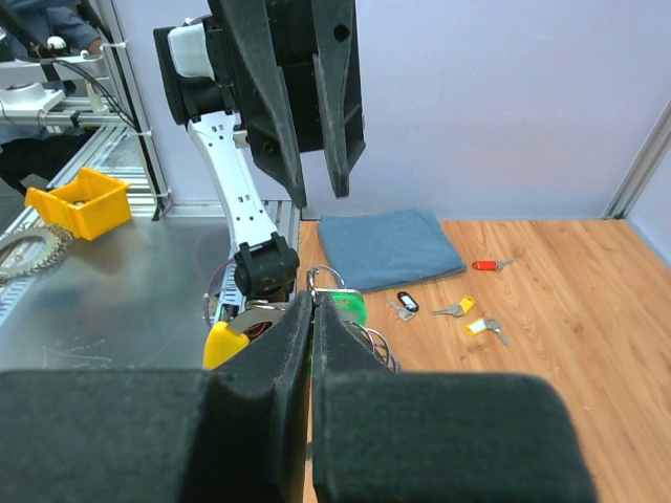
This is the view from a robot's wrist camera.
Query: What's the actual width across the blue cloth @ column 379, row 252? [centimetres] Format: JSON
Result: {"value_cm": 24}
